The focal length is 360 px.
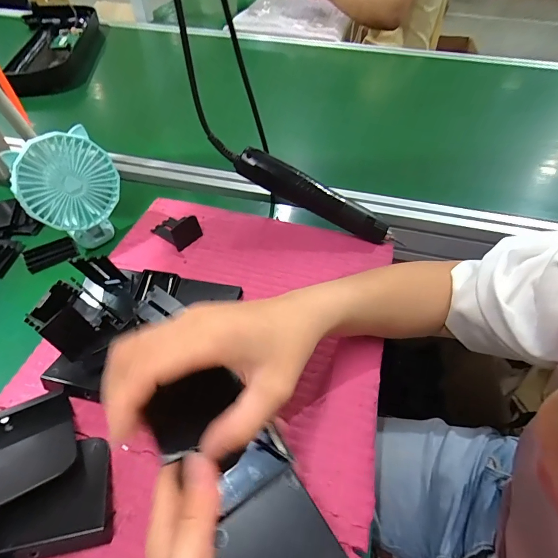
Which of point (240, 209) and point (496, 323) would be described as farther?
point (240, 209)

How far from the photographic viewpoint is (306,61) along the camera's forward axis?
930 mm

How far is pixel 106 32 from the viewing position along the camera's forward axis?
1.063 metres

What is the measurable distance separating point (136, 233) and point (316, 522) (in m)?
0.370

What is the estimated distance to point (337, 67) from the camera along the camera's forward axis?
936 millimetres

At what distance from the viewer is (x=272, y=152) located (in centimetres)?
131.1

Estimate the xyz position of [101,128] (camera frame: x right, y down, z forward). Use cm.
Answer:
(-76.6, -64.9, 154.5)

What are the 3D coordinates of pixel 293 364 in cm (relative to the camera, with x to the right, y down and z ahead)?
(0.9, 5.1, 21.4)

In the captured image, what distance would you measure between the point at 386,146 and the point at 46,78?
3.104ft

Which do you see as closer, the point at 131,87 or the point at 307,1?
the point at 307,1

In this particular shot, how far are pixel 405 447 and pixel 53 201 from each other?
0.535 metres

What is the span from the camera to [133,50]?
1.108 m

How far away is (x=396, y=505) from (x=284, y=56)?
0.978 meters

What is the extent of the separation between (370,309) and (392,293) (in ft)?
0.127

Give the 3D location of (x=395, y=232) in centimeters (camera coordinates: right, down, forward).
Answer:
(16.6, -6.7, 51.0)

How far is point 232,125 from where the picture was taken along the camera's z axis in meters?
1.341

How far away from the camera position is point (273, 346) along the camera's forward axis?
210 millimetres

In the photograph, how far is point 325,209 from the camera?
1.415 ft

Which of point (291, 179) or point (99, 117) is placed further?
point (99, 117)

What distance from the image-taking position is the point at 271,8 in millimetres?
1062

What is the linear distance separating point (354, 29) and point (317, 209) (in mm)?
925

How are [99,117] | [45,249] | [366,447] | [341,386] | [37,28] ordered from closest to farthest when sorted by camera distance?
[366,447] → [341,386] → [45,249] → [37,28] → [99,117]

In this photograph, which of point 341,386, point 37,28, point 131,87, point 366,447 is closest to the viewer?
point 366,447
